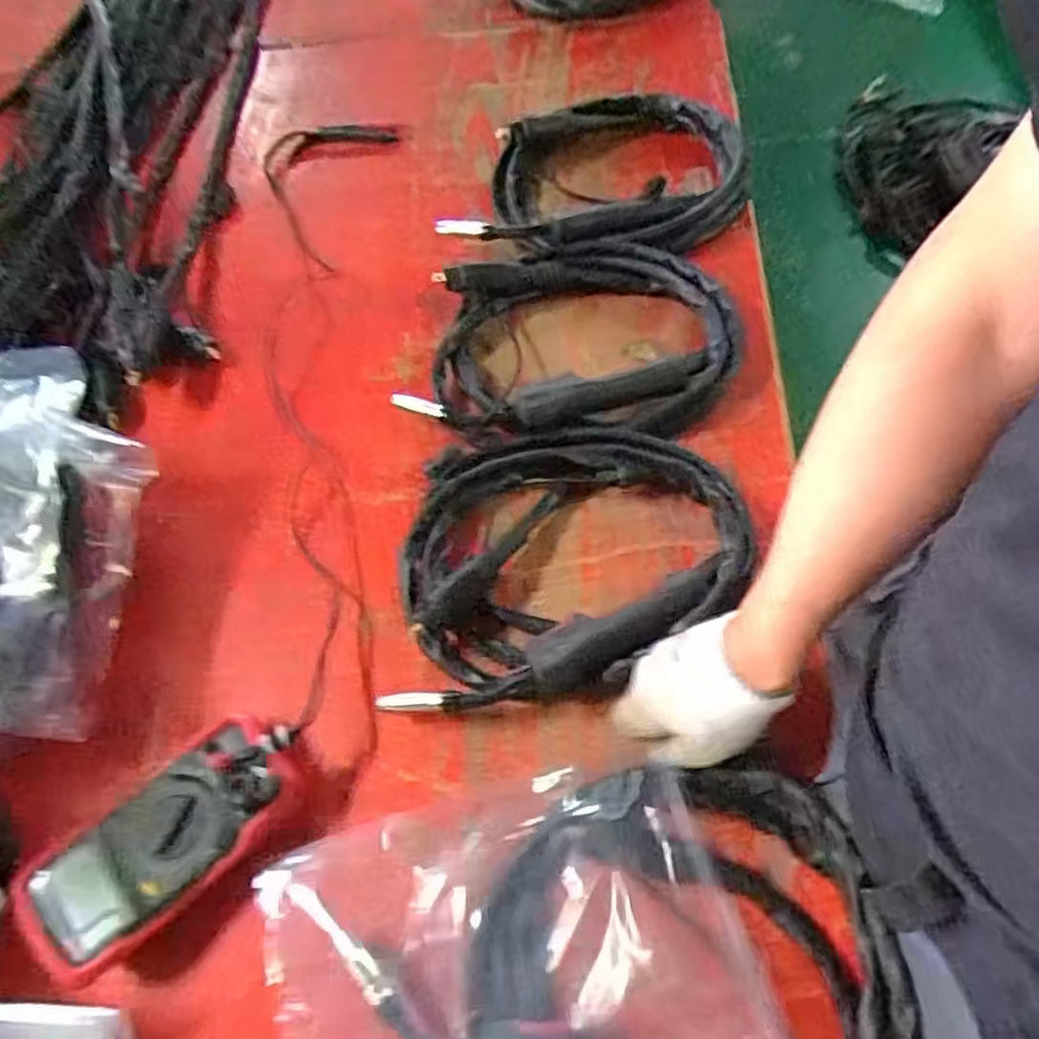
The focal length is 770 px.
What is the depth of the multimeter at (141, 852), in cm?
57.0
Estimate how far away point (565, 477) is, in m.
0.63
